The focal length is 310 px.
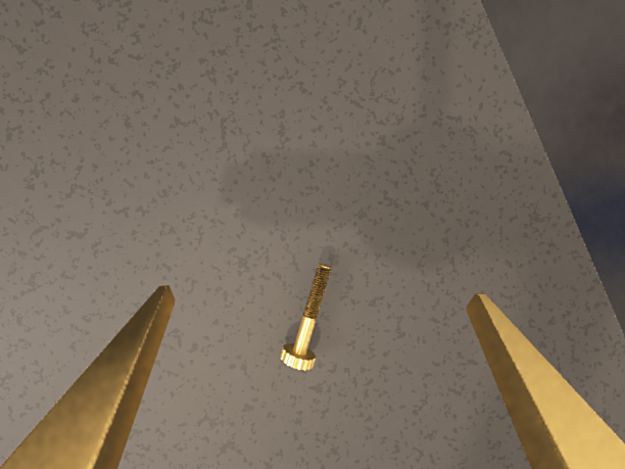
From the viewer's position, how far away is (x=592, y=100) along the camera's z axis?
107.1 cm

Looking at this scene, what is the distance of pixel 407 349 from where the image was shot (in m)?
0.190

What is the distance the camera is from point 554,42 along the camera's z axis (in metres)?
1.046

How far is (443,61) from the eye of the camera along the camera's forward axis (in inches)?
7.13

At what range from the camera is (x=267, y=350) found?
182mm

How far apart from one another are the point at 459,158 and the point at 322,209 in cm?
8.6

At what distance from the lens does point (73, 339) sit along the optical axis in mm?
171

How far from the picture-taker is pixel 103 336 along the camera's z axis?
0.172m

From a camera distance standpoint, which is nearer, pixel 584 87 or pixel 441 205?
pixel 441 205

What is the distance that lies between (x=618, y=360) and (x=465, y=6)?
235 millimetres

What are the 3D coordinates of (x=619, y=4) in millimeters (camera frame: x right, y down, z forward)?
(1018, -764, 1059)

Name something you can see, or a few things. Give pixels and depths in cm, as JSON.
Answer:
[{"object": "bolt", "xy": [299, 350], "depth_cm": 17.0}]

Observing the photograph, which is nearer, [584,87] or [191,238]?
[191,238]

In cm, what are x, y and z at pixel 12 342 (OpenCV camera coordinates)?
(-16.6, 6.0, 16.8)

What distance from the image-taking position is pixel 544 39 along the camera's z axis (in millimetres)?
1043

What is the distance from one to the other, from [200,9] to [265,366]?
0.203 m

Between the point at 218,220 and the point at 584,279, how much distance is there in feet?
0.737
